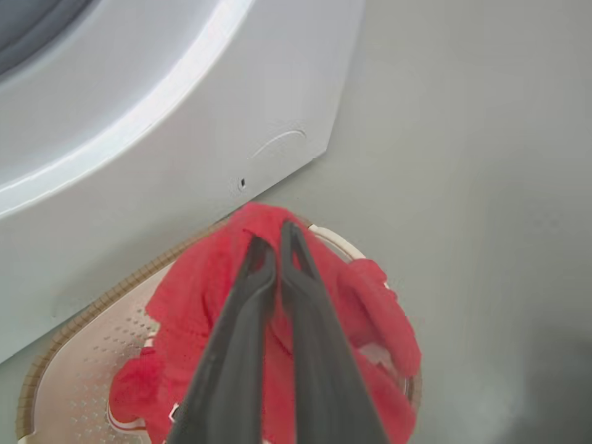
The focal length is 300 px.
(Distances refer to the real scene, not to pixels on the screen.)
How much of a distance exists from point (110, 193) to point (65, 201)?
0.034 m

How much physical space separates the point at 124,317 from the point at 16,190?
15.2 centimetres

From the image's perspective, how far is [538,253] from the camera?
0.473 m

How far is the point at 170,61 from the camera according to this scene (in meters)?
0.220

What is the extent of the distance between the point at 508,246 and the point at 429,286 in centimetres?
14.7

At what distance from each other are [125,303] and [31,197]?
0.125 metres

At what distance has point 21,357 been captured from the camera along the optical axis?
0.390 m

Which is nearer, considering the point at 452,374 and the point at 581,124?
the point at 452,374

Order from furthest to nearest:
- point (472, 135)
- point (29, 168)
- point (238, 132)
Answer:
point (472, 135)
point (238, 132)
point (29, 168)

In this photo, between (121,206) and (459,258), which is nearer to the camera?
(121,206)

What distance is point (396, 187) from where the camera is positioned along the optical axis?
1.687ft

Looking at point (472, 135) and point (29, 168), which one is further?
point (472, 135)

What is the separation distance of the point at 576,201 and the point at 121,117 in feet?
2.187

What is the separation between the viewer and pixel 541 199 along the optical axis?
509 mm

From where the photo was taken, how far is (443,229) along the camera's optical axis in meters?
0.486

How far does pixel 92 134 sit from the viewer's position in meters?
0.224

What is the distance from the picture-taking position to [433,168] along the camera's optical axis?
531mm

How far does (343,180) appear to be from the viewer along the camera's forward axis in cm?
51.6

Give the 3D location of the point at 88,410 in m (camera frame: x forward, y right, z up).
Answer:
(0.273, -0.191, -0.174)

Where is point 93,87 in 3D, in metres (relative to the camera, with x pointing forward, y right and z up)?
(0.200, -0.139, 0.093)

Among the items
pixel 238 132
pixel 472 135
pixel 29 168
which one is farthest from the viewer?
pixel 472 135

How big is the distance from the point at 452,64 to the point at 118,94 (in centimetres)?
65.8

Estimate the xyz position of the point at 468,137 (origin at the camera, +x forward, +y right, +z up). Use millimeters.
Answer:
(557, 312, 154)
